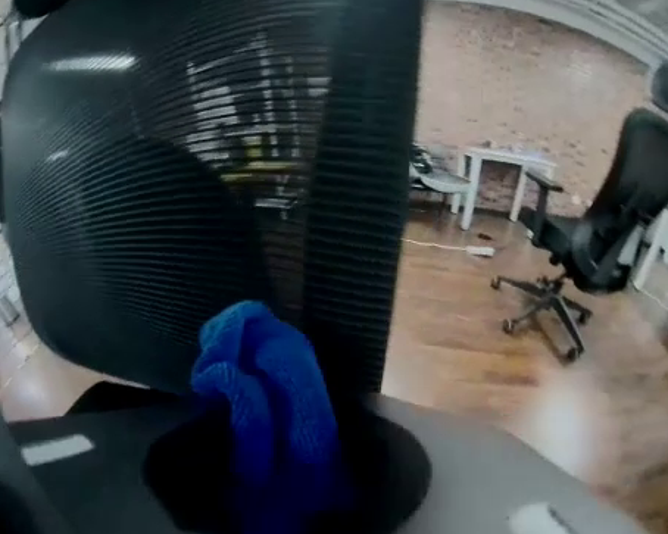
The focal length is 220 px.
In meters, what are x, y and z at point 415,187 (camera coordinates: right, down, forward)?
(0.752, -0.714, 1.947)

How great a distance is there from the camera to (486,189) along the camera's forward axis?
2154 mm

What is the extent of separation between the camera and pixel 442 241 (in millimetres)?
1726

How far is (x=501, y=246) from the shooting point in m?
1.632

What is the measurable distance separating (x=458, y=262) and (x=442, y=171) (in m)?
1.025

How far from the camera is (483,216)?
2138 millimetres

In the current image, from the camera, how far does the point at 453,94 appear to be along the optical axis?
1812 millimetres

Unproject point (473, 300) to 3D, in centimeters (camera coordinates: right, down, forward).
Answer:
(76.8, 18.0, 114.7)

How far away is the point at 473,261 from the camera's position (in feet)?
4.844

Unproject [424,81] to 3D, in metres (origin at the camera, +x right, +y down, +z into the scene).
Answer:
(0.972, -1.833, 1.824)

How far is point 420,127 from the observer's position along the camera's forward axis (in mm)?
2073

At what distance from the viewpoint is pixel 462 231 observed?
6.117ft

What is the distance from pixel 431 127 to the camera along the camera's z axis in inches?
80.31
